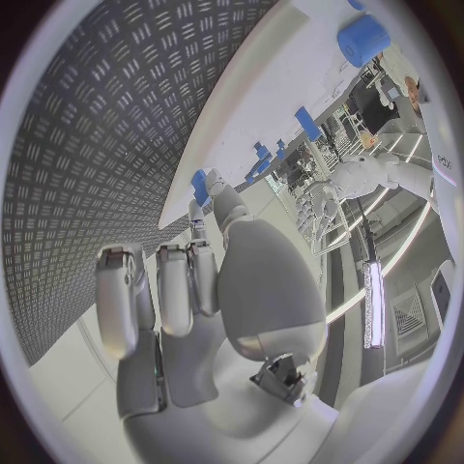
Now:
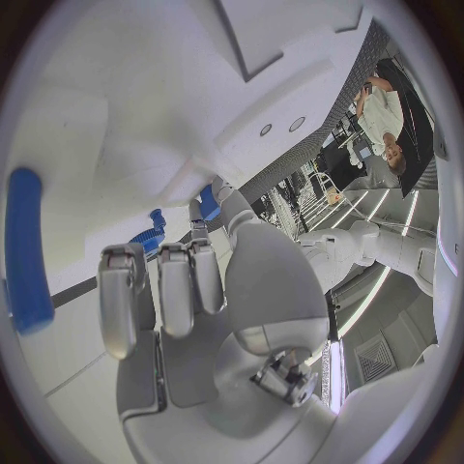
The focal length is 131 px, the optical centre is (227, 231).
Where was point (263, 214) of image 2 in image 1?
[299, 161]
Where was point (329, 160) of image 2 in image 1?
[359, 101]
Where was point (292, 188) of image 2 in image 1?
[328, 131]
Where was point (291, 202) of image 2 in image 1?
[328, 143]
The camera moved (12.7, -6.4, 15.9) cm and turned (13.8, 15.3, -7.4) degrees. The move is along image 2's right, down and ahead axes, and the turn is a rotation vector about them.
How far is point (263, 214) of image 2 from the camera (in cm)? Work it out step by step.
In image 1: (299, 161)
Lens distortion: too large to triangulate
Depth by eye ~ 164.1 cm
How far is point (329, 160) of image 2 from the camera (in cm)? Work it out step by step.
In image 1: (359, 101)
Lens distortion: too large to triangulate
Depth by eye ~ 245.3 cm
